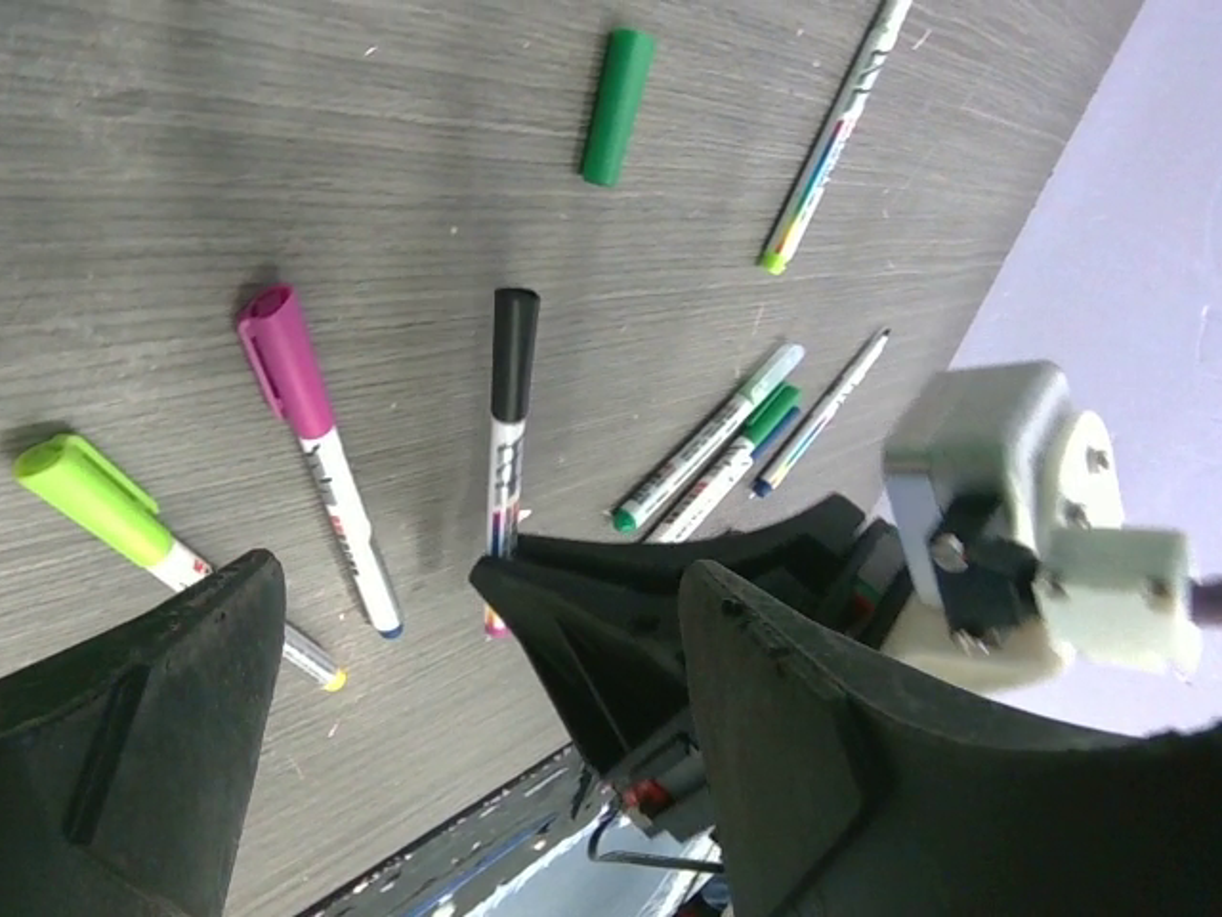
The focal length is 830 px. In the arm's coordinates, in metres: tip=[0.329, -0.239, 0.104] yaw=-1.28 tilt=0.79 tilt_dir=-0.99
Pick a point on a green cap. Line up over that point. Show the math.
Green cap: pixel (62, 469)
Spot straight below the gripper: (231, 379)
Error right in the image ≈ -0.044 m
Error up in the image ≈ 0.002 m
Image right, in the arm's axes = (cos(yaw), sin(yaw)) = (cos(-1.28), sin(-1.28)) = (0.287, -0.958)
Image up, in the arm's axes = (-sin(yaw), cos(yaw)) = (0.958, 0.287)
Move = error right · image right + error up · image up = -0.044 · (0.287, -0.958) + 0.002 · (0.958, 0.287) = (-0.011, 0.043) m
Target = tip + move = (0.329, -0.239) + (-0.011, 0.043) = (0.318, -0.196) m
Length of the move = √((-0.011)² + 0.043²) = 0.044 m
Lined up already (within 0.02 m)? 0.044 ≥ 0.02, so no
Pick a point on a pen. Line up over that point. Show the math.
Pen: pixel (270, 325)
Spot straight below the gripper: (231, 379)
Error right in the image ≈ 0.008 m
Error up in the image ≈ 0.015 m
Image right, in the arm's axes = (cos(yaw), sin(yaw)) = (cos(-1.28), sin(-1.28)) = (0.287, -0.958)
Image up, in the arm's axes = (-sin(yaw), cos(yaw)) = (0.958, 0.287)
Move = error right · image right + error up · image up = 0.008 · (0.287, -0.958) + 0.015 · (0.958, 0.287) = (0.017, -0.003) m
Target = tip + move = (0.329, -0.239) + (0.017, -0.003) = (0.346, -0.242) m
Length of the move = √(0.017² + (-0.003)²) = 0.017 m
Lined up already (within 0.02 m)? 0.017 < 0.02, so yes
